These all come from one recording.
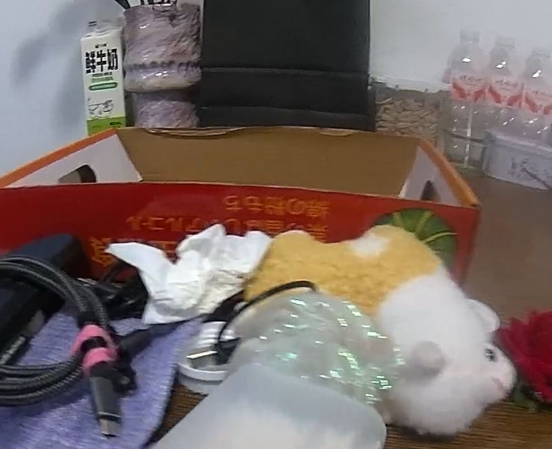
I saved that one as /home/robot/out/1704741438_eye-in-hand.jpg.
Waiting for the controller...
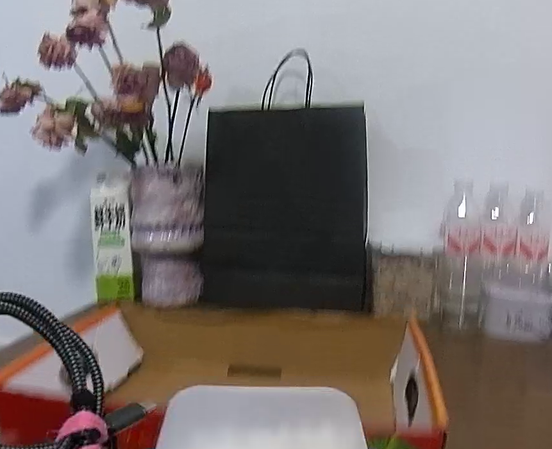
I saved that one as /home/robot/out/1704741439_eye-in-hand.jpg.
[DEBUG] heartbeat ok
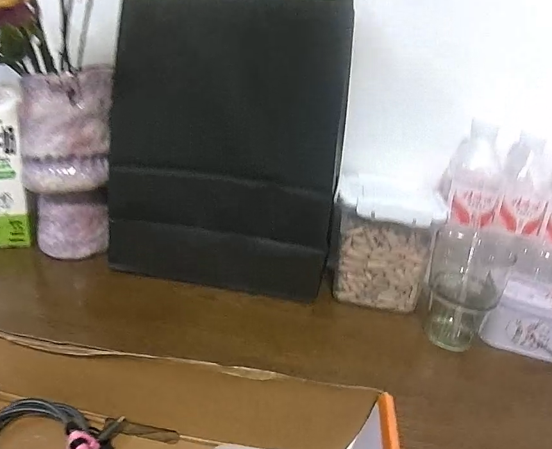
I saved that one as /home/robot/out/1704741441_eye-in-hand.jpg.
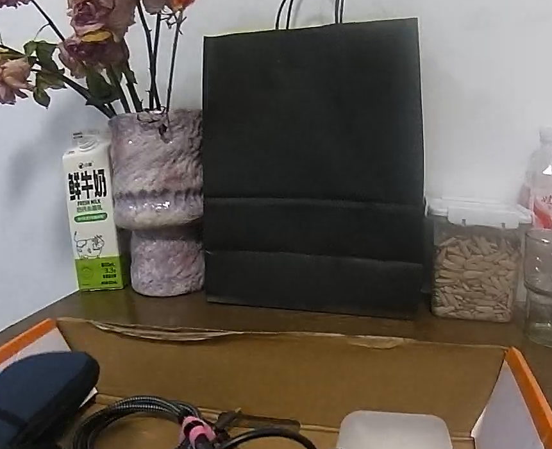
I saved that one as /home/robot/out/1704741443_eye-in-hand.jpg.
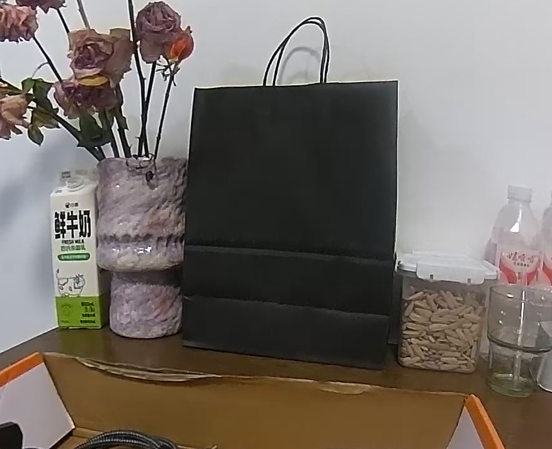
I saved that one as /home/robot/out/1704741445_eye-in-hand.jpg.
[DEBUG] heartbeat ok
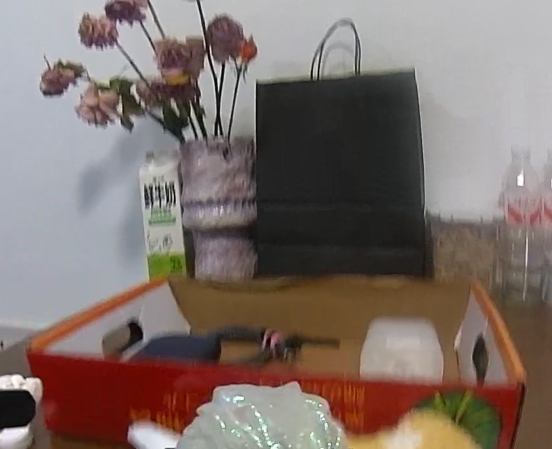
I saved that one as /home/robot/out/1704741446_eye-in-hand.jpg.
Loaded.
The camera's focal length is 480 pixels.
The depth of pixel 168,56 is 66.0 centimeters.
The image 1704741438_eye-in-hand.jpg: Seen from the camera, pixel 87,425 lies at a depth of 17.4 centimeters.
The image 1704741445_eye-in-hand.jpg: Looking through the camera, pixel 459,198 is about 60.7 centimeters away.
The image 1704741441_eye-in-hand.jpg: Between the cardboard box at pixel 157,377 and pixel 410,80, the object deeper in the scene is pixel 410,80.
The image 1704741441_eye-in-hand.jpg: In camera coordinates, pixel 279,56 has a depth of 45.7 centimeters.
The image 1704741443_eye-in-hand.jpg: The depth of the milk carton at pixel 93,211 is 64.1 centimeters.
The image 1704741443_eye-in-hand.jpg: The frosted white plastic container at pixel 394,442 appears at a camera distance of 21.8 centimeters.
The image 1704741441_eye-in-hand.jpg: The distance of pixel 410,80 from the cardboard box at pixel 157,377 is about 43.9 centimeters.
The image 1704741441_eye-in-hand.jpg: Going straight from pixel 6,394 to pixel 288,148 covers 34.8 centimeters.
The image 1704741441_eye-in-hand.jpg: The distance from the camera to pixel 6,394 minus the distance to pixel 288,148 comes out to -16.0 centimeters.
